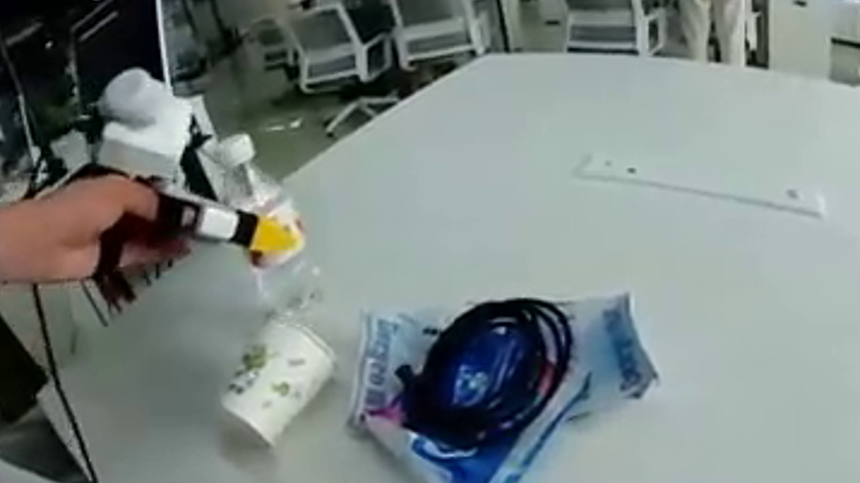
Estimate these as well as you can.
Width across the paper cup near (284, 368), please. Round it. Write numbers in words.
Six centimetres.
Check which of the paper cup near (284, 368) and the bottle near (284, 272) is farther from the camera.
The bottle.
